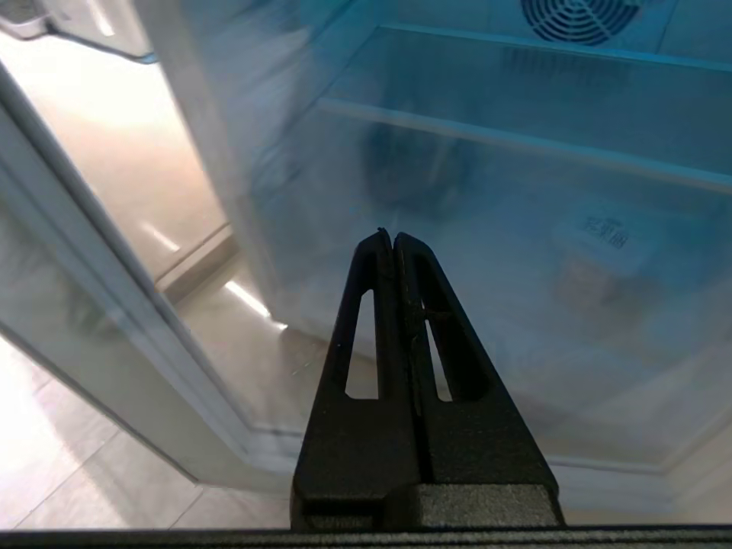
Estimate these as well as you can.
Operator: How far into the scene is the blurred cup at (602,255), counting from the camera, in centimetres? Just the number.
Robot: 36.4
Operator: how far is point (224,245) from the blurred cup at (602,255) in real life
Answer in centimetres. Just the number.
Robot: 36.8
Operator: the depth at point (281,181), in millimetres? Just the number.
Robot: 365
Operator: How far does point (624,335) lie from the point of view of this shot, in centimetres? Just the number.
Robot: 38.5
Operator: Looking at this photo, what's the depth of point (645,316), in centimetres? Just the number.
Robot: 39.0
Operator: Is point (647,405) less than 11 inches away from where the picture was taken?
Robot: No
